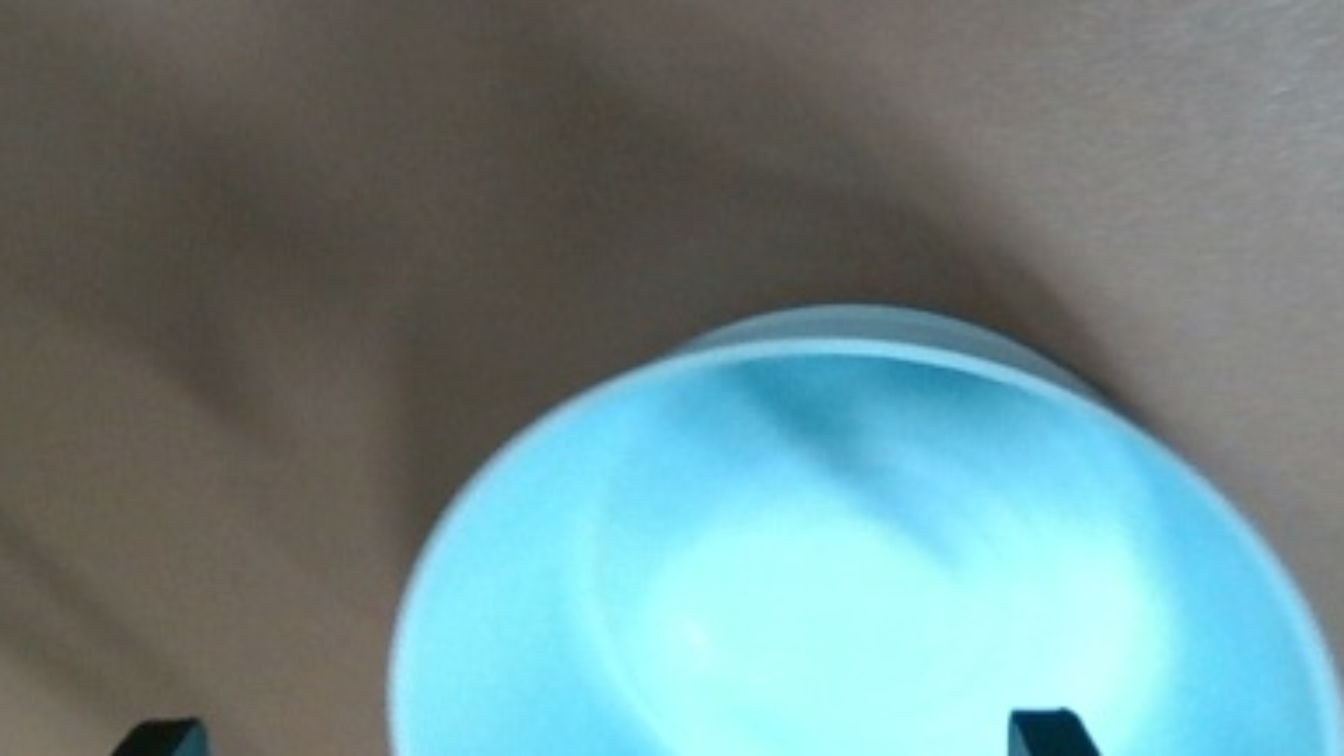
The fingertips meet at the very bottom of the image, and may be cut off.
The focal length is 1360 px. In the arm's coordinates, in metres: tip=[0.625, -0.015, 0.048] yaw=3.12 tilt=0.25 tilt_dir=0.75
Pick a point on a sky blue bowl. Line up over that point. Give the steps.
Sky blue bowl: at (736, 614)
Going straight down, the gripper lands at: (680, 572)
Offset right in the image ≈ 0.008 m
Offset up in the image ≈ -0.007 m
Image right, in the arm's axes = (cos(yaw), sin(yaw)) = (cos(3.12), sin(3.12)) = (-1.000, 0.022)
Image up, in the arm's axes = (-sin(yaw), cos(yaw)) = (-0.022, -1.000)
Move = offset right · image right + offset up · image up = 0.008 · (-1.000, 0.022) + (-0.007) · (-0.022, -1.000) = (-0.008, 0.007) m
Goal = tip + move = (0.625, -0.015) + (-0.008, 0.007) = (0.617, -0.008) m
Length of the move = √((-0.008)² + 0.007²) = 0.011 m
Already lined up (within 0.02 m)? 0.011 < 0.02, so yes
